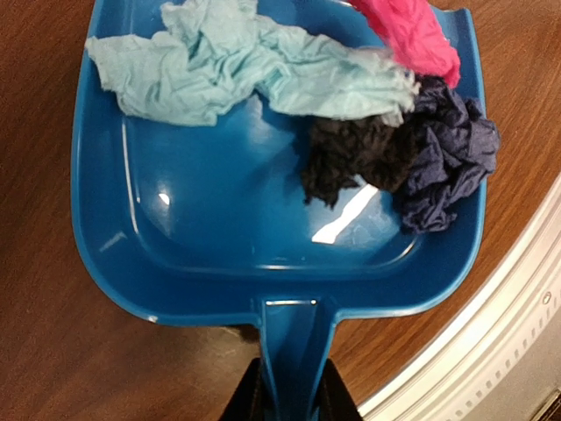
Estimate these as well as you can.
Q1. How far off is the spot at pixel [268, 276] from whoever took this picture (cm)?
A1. about 9.0 centimeters

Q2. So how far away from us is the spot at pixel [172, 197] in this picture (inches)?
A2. about 3.2 inches

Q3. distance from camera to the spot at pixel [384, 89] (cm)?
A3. about 6.3 centimeters

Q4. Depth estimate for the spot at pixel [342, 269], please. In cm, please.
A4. about 9.4 centimeters

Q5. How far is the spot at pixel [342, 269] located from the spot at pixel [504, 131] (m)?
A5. about 0.106 meters

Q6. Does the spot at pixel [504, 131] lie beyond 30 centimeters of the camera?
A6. no

